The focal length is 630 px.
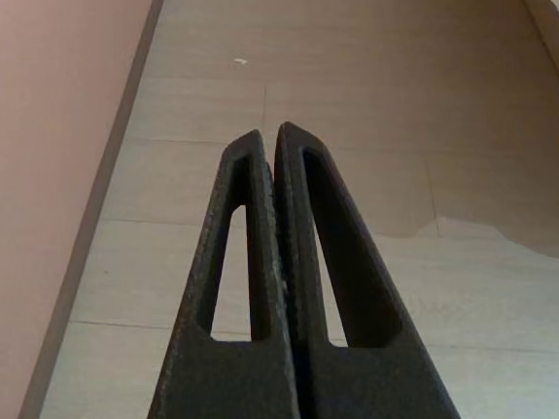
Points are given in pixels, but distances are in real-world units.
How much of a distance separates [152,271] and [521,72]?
0.880 metres

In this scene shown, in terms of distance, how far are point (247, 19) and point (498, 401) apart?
976 millimetres

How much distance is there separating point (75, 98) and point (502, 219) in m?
0.713

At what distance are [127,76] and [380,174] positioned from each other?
0.520m

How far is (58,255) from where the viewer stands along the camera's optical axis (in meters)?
0.877

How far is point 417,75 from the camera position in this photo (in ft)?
4.386

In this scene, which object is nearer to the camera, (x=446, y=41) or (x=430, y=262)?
(x=430, y=262)

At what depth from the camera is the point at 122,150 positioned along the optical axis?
1156mm

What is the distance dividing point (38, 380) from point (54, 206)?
234 millimetres

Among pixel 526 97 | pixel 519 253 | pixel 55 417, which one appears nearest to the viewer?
pixel 55 417

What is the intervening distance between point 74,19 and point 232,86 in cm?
45.2

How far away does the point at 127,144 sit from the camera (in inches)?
45.98

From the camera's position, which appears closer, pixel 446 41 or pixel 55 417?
pixel 55 417

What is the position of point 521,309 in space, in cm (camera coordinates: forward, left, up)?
(97.0, -34.9, -14.4)

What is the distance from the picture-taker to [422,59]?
4.510 ft

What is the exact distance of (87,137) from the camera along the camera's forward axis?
985 mm

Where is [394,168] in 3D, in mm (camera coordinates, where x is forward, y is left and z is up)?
(1152, -200, 74)

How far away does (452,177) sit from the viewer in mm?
1143

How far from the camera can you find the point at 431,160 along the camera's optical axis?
1.167m

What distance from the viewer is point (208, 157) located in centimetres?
115.3

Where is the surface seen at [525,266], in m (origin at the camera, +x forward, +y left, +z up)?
(1.020, -0.374, -0.086)

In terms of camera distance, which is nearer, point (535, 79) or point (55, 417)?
point (55, 417)

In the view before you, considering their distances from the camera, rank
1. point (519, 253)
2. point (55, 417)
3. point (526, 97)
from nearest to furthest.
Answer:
point (55, 417) → point (519, 253) → point (526, 97)
